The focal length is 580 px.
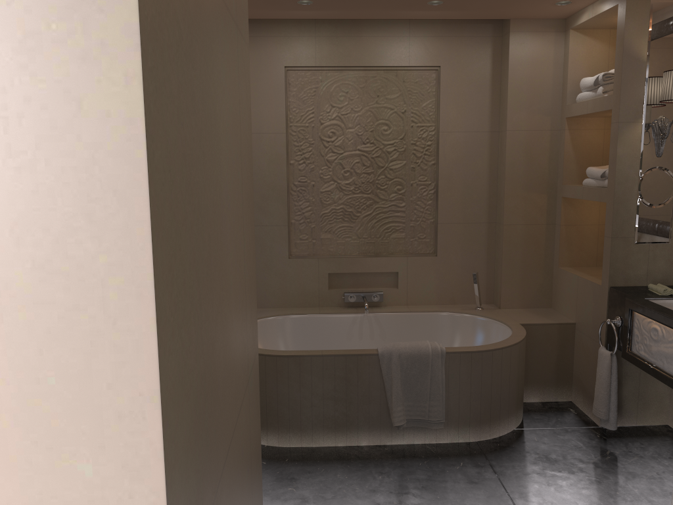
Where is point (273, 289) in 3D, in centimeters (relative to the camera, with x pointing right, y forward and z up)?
(-45, 419, -27)

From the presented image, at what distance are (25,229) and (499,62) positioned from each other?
4042mm

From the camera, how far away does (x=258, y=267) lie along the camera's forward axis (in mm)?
4161

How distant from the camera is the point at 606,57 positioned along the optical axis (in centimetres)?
382

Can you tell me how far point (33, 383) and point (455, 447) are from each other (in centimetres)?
308

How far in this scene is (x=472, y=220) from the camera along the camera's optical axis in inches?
165

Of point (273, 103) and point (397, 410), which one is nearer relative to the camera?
point (397, 410)

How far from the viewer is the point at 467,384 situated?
324 centimetres

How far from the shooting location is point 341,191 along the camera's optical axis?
4133mm

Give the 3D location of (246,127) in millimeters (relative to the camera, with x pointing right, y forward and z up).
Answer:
(-172, 1112, 239)

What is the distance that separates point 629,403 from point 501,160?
5.76 feet

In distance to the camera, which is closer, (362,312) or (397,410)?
(397,410)

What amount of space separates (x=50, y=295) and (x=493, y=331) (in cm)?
368

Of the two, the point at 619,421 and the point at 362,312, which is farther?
the point at 362,312

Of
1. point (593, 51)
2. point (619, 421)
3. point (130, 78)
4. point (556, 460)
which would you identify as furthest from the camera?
point (593, 51)

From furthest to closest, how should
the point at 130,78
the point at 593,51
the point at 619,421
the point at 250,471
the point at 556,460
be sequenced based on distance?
the point at 593,51, the point at 619,421, the point at 556,460, the point at 250,471, the point at 130,78

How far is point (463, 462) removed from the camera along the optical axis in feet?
10.1

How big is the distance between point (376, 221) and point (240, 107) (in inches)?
125

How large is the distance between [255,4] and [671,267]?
2859mm

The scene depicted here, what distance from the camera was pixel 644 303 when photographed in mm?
2937

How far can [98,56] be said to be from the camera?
0.42 m

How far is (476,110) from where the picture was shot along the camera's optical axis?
406 cm

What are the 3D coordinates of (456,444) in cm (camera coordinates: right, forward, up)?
(67, 327, -108)
